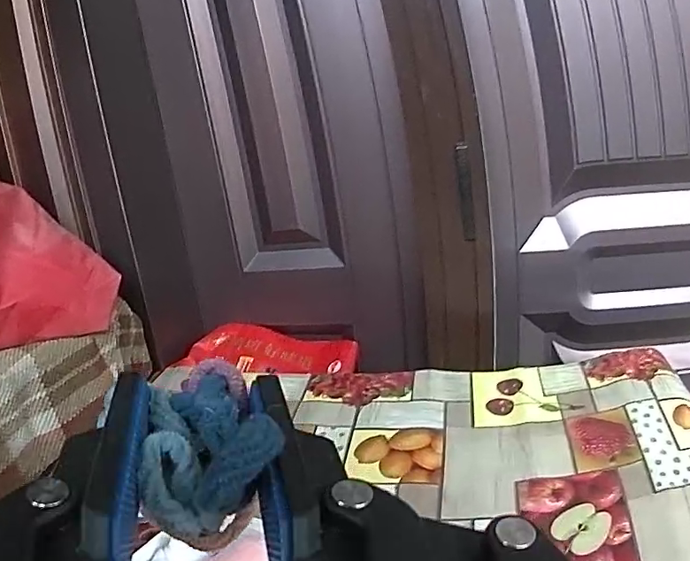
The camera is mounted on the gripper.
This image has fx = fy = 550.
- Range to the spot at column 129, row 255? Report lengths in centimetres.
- 93.2cm.
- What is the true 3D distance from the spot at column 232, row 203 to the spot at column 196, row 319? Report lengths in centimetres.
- 27.2cm.
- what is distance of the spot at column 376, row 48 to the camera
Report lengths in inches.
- 33.6in.
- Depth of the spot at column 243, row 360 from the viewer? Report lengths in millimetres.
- 1048mm.
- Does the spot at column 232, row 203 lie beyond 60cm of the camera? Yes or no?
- Yes.
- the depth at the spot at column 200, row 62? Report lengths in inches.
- 37.6in.
